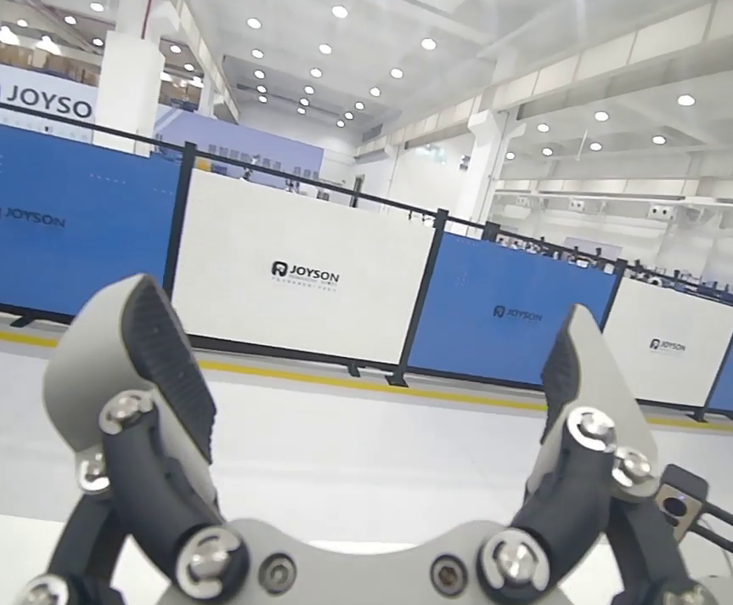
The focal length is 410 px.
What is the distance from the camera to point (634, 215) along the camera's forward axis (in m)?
6.48

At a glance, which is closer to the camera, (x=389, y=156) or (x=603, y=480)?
(x=603, y=480)

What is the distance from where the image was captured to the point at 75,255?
6.922 feet

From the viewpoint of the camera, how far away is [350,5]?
5377mm

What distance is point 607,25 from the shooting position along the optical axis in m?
4.72

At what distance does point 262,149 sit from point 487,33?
345.5cm

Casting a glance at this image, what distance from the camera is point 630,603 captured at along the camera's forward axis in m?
0.07

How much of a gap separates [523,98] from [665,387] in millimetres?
4570

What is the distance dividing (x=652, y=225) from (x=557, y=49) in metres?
3.13

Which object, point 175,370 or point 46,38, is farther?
point 46,38

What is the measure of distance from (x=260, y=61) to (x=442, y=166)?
146.53 inches

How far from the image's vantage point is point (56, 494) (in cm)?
125.7

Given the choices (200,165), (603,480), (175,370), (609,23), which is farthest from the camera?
(609,23)

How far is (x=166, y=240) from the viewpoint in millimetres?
2191

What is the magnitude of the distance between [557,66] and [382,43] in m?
2.59

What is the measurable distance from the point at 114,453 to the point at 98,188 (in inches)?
96.73

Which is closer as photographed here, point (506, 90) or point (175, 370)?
point (175, 370)

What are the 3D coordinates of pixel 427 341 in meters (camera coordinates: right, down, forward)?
(0.420, 0.262, 2.793)

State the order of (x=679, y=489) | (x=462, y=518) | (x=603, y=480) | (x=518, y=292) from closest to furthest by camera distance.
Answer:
(x=603, y=480)
(x=679, y=489)
(x=462, y=518)
(x=518, y=292)

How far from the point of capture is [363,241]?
8.124 feet

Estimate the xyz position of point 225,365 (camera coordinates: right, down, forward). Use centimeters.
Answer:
(-83.4, 37.5, 239.9)

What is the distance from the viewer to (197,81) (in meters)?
6.85

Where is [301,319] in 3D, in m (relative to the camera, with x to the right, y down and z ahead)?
(-0.404, 0.107, 2.537)
